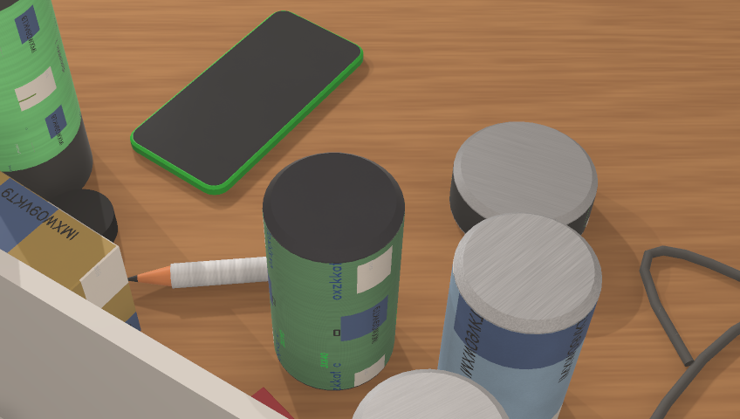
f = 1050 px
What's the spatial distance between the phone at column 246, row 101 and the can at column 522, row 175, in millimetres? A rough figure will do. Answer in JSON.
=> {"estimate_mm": 190}
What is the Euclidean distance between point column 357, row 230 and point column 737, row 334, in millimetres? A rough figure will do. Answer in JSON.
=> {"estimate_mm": 245}
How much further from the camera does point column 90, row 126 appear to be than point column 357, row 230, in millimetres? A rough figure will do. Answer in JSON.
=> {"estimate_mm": 204}
